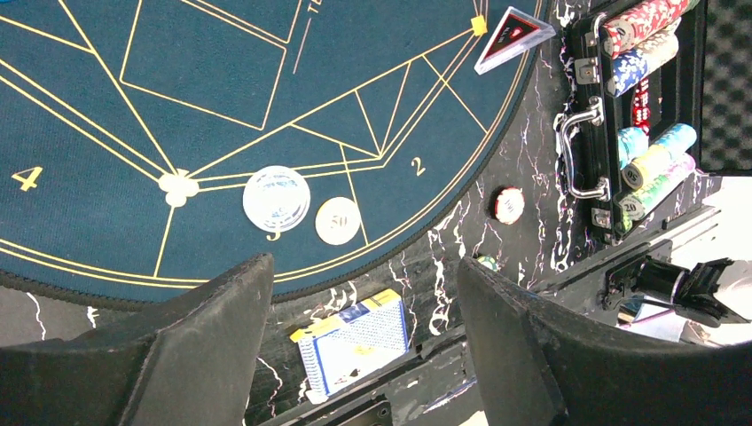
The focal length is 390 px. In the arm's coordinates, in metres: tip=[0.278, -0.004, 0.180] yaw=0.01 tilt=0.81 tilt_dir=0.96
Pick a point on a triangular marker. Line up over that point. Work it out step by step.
Triangular marker: at (523, 31)
Where the gripper would land: (251, 195)
Error right in the image: about 0.242 m
Error up in the image: about 0.132 m
Image right, in the arm's axes = (cos(yaw), sin(yaw)) = (cos(0.01), sin(0.01)) = (1.000, 0.010)
Image up, in the arm's axes = (-sin(yaw), cos(yaw)) = (-0.010, 1.000)
Move = error right * image right + error up * image up = 0.242 * (1.000, 0.010) + 0.132 * (-0.010, 1.000) = (0.241, 0.134) m
Goal = tip + move = (0.278, -0.004) + (0.241, 0.134) = (0.519, 0.130) m
Length of the move = sqrt(0.241^2 + 0.134^2) = 0.276 m
Already lined up (within 0.02 m)? 0.276 >= 0.02, so no
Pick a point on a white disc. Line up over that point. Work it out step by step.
White disc: at (338, 216)
Where the gripper would land: (251, 195)
Error right in the image: about 0.069 m
Error up in the image: about -0.026 m
Image right, in the arm's axes = (cos(yaw), sin(yaw)) = (cos(0.01), sin(0.01)) = (1.000, 0.010)
Image up, in the arm's axes = (-sin(yaw), cos(yaw)) = (-0.010, 1.000)
Move = error right * image right + error up * image up = 0.069 * (1.000, 0.010) + (-0.026) * (-0.010, 1.000) = (0.069, -0.025) m
Goal = tip + move = (0.278, -0.004) + (0.069, -0.025) = (0.347, -0.029) m
Length of the move = sqrt(0.069^2 + (-0.025)^2) = 0.073 m
Already lined up (within 0.02 m)? 0.073 >= 0.02, so no
